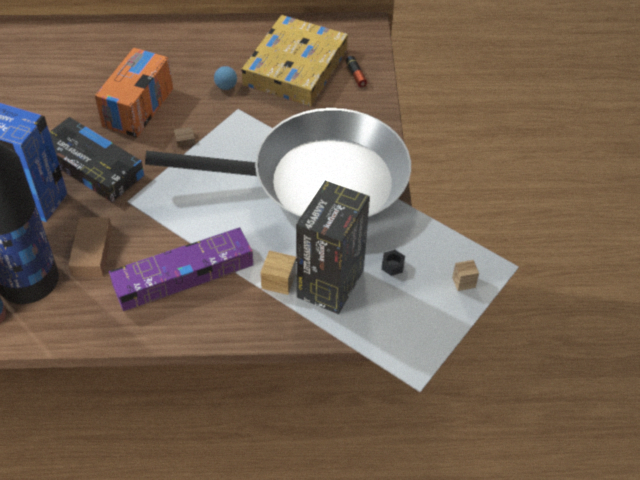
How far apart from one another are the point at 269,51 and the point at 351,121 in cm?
21.7

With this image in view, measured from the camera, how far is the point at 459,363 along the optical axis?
2.216 meters

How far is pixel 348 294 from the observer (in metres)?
1.325

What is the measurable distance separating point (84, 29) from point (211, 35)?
233 mm

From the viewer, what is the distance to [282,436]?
6.861ft

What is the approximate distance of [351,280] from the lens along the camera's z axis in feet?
4.300

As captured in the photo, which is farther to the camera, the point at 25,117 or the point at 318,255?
the point at 25,117

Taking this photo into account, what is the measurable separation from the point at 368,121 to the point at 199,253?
36.8 centimetres

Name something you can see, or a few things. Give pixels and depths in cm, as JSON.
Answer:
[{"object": "pan", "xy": [317, 158], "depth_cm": 149.8}, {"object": "box", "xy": [94, 160], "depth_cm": 145.0}]

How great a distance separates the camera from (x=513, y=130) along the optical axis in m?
2.709

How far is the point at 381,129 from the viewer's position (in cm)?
149.4

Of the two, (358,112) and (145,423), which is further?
(145,423)

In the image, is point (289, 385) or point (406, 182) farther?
point (289, 385)

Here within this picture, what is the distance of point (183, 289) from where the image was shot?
133.5 centimetres

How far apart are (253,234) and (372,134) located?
0.266 meters

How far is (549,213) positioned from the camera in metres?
2.513

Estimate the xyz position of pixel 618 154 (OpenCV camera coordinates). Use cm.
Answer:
(85.0, -24.3, 265.5)

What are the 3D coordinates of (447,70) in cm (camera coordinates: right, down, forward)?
(39.2, -52.1, 286.9)
